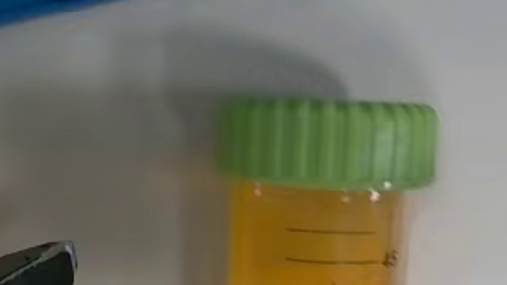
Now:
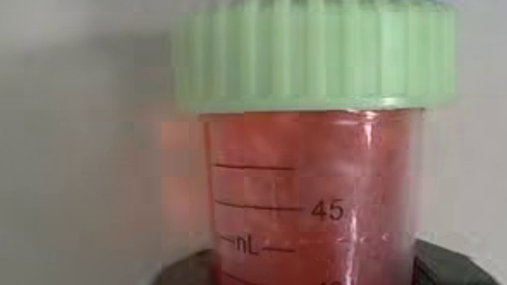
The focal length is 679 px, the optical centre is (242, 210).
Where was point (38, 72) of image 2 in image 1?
out of view
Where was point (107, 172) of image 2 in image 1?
out of view
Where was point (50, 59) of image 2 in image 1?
out of view
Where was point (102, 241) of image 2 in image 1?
out of view
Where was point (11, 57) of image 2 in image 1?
out of view
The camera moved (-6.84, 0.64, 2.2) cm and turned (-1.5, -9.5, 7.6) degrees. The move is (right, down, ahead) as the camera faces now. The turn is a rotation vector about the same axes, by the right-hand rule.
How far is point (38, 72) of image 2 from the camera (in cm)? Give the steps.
Same point in image 1: out of view, so can't triangulate
Estimated depth: about 9.7 cm
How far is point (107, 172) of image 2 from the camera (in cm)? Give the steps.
Same point in image 1: out of view, so can't triangulate
Estimated depth: about 9.6 cm
